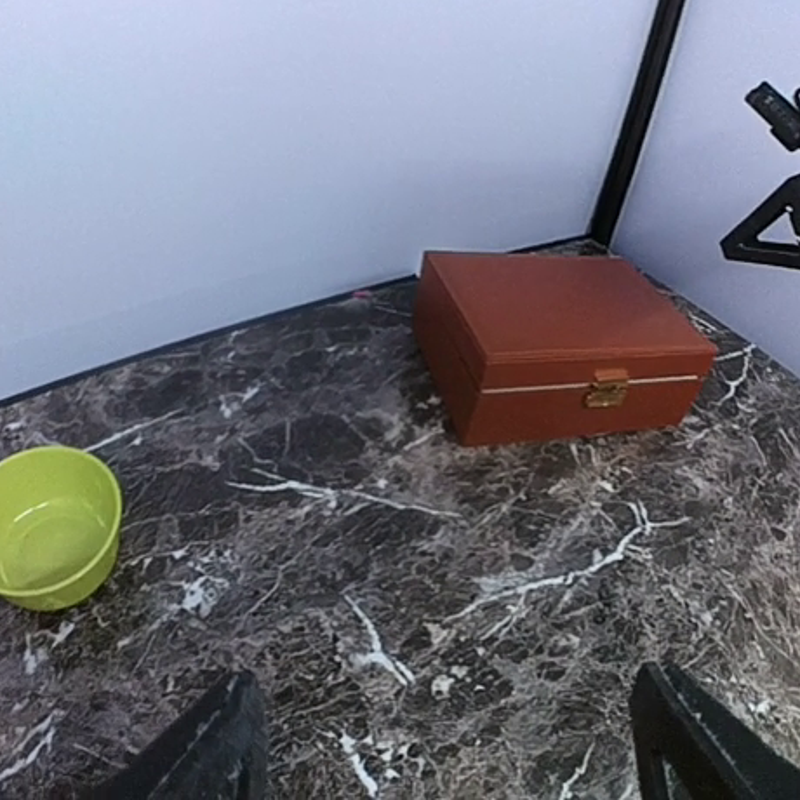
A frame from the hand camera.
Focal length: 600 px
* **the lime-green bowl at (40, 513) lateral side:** Left
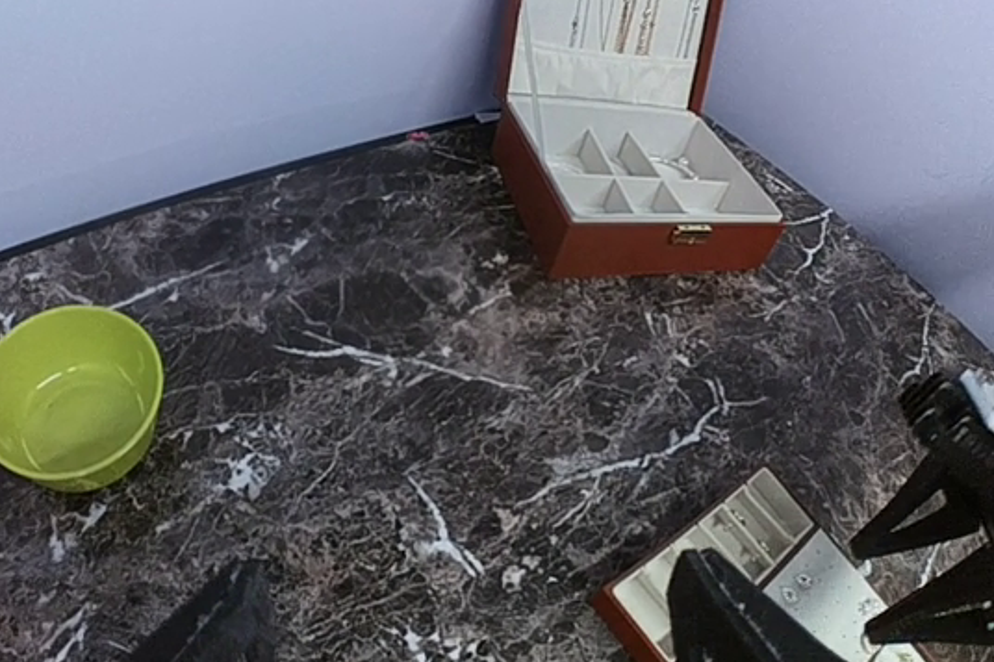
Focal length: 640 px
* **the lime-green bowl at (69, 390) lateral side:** Left
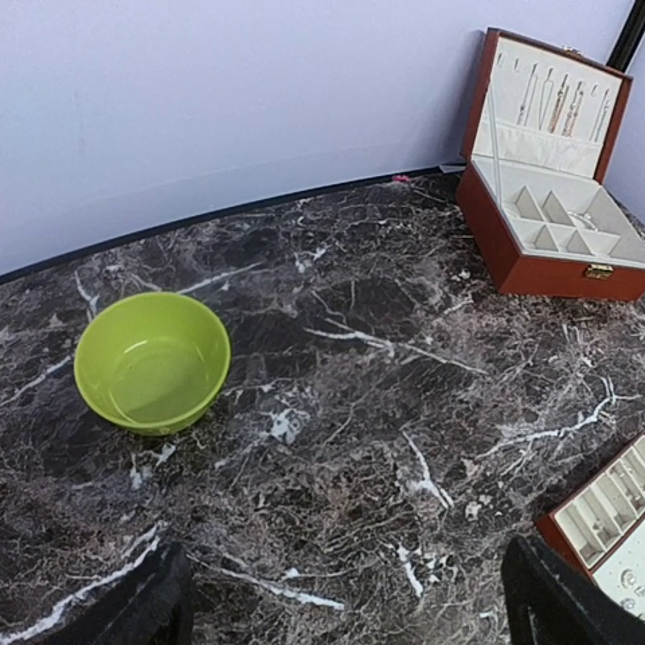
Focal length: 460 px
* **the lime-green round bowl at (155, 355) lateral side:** Left
